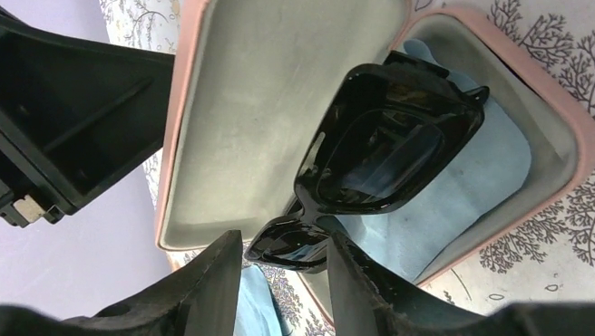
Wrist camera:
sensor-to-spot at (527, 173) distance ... 12.6 centimetres
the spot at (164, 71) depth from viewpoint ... 15.8 centimetres
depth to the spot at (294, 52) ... 12.1 centimetres
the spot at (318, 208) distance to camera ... 14.1 centimetres
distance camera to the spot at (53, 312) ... 49.9 centimetres
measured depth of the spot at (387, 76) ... 11.0 centimetres
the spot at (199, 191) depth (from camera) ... 15.4 centimetres
